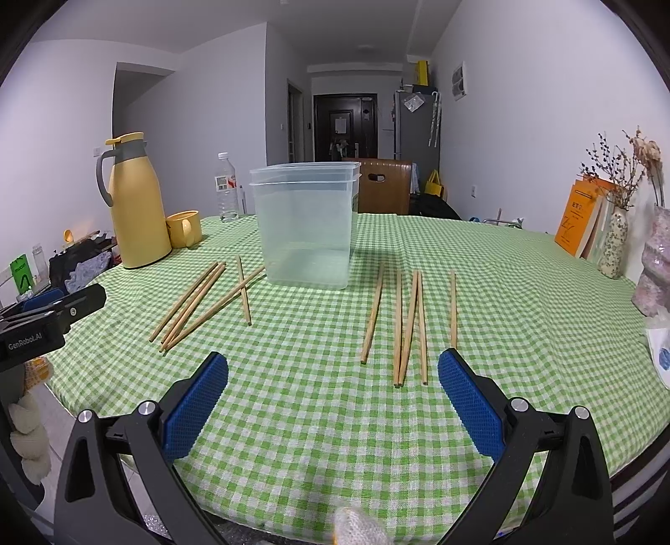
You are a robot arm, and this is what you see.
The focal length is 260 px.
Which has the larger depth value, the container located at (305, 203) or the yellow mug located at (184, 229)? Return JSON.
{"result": "yellow mug"}
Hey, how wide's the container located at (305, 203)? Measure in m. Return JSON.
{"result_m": 0.139}
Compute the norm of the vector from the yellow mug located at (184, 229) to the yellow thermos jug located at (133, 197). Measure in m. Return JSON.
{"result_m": 0.155}
